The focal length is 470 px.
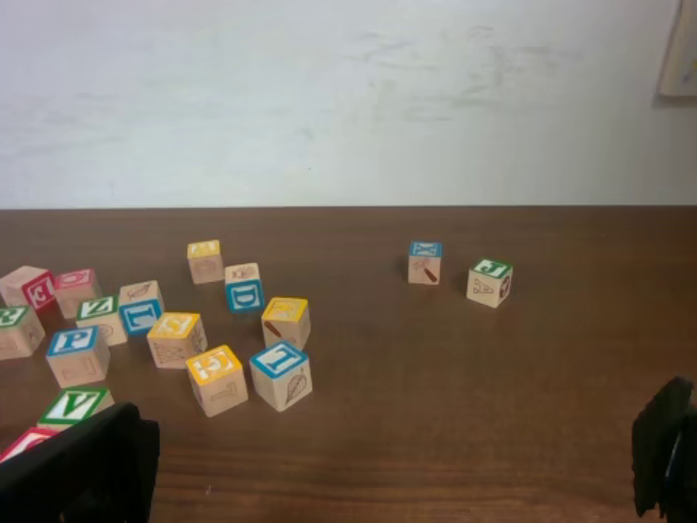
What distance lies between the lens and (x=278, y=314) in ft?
1.223

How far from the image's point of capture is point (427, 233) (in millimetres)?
558

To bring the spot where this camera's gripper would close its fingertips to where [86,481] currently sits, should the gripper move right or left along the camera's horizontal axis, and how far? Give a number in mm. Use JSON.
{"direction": "left", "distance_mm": 46}

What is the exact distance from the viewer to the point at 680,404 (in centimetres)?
8.2

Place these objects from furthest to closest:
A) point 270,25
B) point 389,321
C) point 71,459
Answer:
point 270,25 → point 389,321 → point 71,459

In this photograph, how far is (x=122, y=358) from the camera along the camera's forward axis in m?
0.385

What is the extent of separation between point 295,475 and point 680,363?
0.298 meters

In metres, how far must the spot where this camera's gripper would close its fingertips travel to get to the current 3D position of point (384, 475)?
0.208

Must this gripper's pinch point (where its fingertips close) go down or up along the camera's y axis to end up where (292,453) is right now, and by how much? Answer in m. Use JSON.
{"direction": "down", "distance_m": 0.086}

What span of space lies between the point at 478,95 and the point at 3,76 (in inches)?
22.36

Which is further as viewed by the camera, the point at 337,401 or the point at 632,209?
the point at 632,209

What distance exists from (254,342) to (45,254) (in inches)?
12.21

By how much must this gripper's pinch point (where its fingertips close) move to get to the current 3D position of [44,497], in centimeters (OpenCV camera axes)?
(-4.7, -0.2, -2.8)

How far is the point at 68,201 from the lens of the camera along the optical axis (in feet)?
2.159

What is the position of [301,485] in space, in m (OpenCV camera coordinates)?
(-0.027, 0.132, 0.278)

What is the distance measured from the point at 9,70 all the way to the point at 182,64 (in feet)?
0.682

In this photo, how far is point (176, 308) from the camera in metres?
0.442

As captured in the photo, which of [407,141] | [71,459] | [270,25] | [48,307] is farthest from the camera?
[407,141]

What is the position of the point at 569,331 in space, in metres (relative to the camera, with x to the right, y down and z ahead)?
(0.188, 0.060, 0.388)

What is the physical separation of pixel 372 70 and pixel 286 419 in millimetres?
407

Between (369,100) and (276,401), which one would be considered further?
(369,100)

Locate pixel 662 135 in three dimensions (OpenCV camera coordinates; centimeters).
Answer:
(39.3, -15.7, 56.2)

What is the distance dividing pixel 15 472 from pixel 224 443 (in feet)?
0.855

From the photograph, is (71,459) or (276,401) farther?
(276,401)

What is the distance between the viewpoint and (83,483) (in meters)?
0.075

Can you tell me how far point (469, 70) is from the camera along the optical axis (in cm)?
54.2

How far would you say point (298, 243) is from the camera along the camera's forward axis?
1.797 ft
